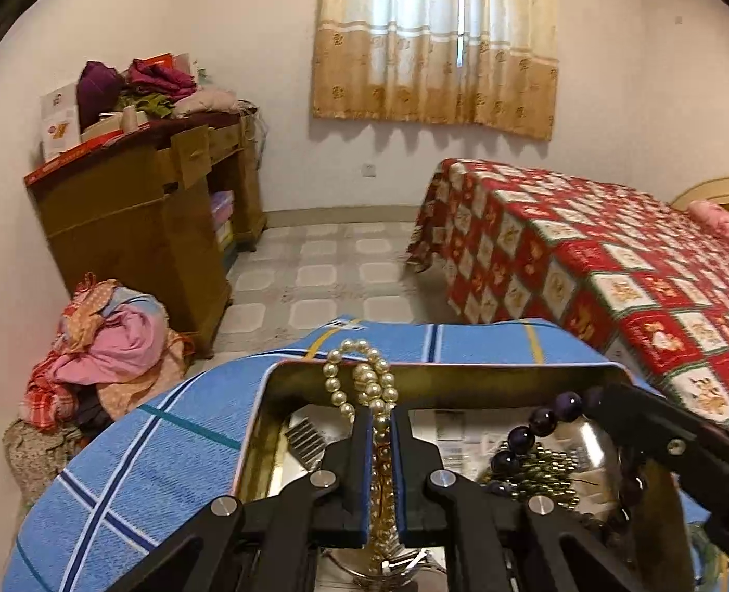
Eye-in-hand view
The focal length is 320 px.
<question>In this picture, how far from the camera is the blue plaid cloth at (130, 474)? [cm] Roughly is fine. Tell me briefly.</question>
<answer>Roughly 13 centimeters.</answer>
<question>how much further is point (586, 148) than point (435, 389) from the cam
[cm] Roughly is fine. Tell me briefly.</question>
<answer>154 centimeters behind.</answer>
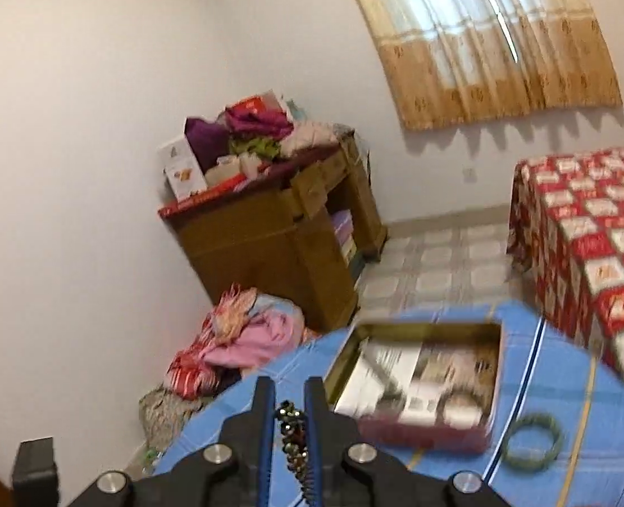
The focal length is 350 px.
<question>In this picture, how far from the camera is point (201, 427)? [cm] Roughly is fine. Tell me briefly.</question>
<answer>Roughly 41 centimeters.</answer>
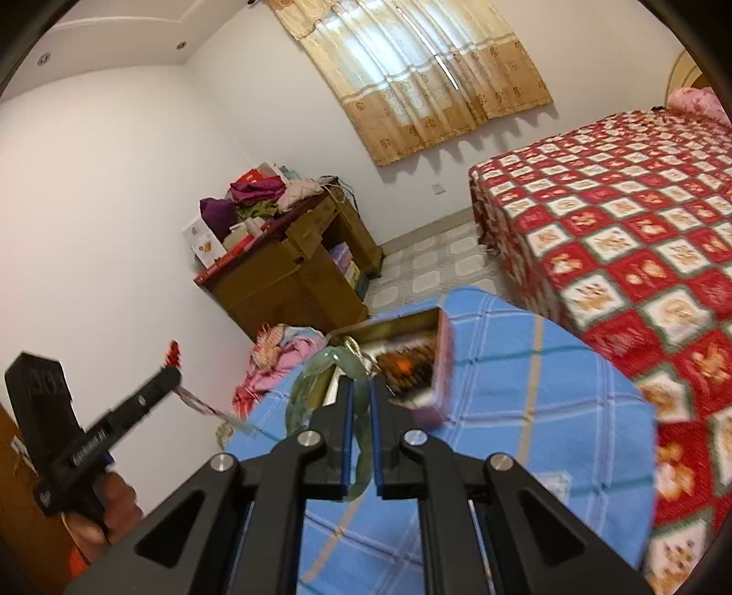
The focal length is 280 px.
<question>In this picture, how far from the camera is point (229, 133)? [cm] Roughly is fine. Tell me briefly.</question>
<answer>Roughly 186 centimeters.</answer>
